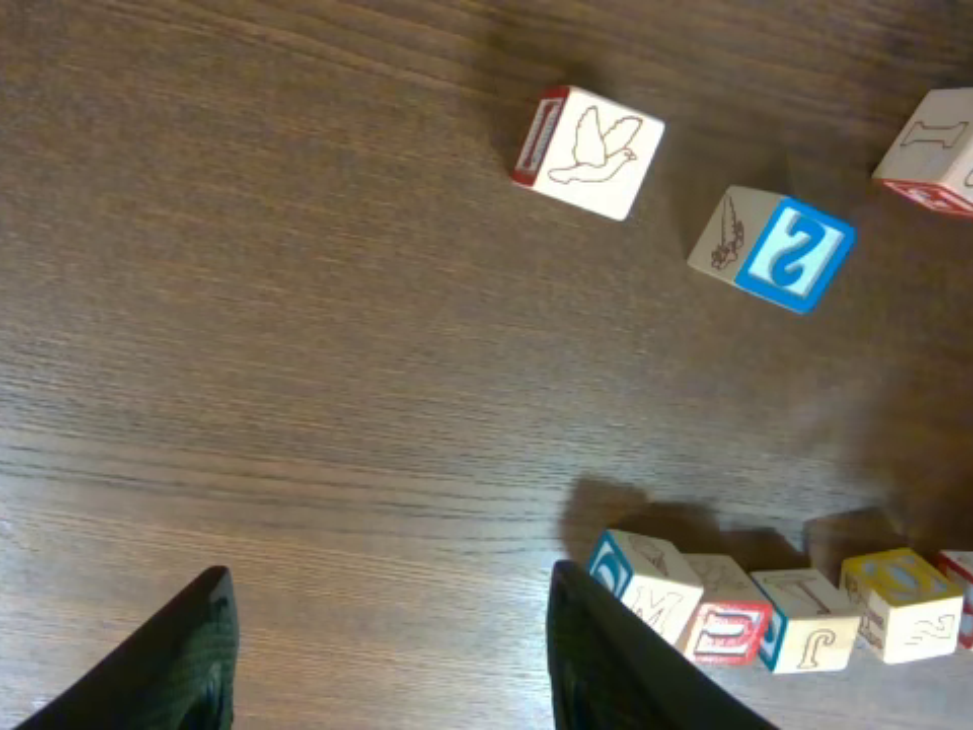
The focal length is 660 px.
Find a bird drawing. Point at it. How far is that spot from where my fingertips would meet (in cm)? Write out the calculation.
Where the fingertips would meet: pixel (389, 600), depth ≈ 9.5 cm
Bird drawing: pixel (601, 151), depth ≈ 18.8 cm
Ahead = object depth - fingertip depth = 18.8 - 9.5 = 9.3 cm
Right of the fingertips ≈ 6.0 cm
Down from the fingertips ≈ -9.5 cm
Straight-line distance = √(ahead² + right² + down²) = √(9.3² + 6.0² + (-9.5)²) = 14.6 cm
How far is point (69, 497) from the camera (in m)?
0.250
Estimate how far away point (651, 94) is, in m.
0.212
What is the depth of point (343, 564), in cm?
26.9
